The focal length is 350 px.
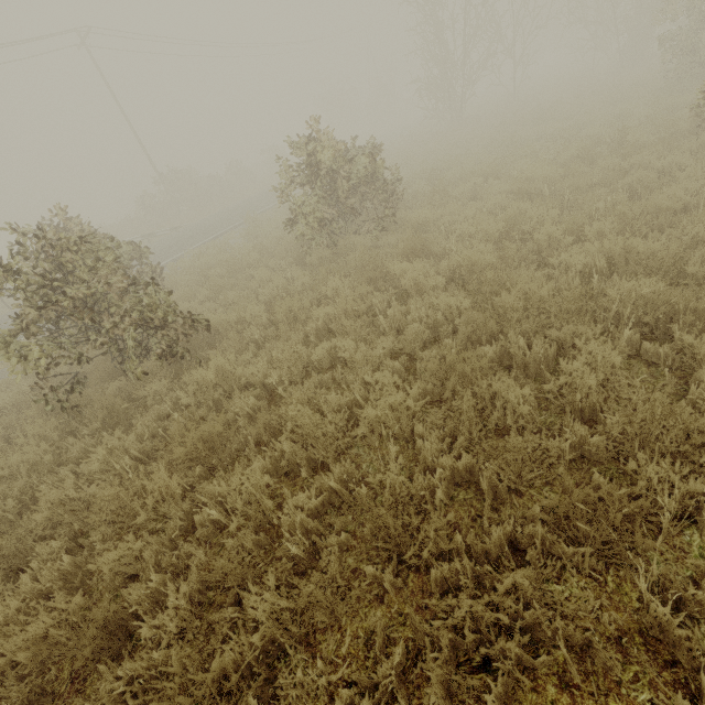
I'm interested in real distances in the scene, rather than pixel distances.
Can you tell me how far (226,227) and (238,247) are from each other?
5.57 meters

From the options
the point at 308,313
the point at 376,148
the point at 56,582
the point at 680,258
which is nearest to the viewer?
the point at 56,582

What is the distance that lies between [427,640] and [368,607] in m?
0.65

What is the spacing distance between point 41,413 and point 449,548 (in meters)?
6.98

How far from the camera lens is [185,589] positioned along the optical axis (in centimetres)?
274

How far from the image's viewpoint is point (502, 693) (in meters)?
1.95

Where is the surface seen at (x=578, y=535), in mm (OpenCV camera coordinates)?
(1553, 1258, 2418)

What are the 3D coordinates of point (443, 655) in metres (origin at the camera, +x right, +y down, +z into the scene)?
(0.52, 1.74, 2.02)

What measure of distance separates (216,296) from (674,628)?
9.18 m

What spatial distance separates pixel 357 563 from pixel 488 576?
1.02 meters

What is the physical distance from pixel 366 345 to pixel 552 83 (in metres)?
33.3

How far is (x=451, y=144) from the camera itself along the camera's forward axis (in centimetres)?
1706

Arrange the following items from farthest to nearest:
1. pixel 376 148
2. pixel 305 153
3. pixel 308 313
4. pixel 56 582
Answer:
pixel 376 148
pixel 305 153
pixel 308 313
pixel 56 582

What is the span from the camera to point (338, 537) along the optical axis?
285 cm

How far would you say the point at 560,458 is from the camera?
3.04m

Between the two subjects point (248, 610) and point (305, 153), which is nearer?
point (248, 610)

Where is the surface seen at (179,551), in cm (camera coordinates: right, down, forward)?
(-170, 195, 346)

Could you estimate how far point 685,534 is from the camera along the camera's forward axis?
239 cm

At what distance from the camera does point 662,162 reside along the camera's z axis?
680cm

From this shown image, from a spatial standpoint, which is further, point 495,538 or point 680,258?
point 680,258

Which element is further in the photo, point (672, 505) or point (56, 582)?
point (56, 582)

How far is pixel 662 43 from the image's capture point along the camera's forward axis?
1243 centimetres

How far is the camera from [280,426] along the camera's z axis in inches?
156
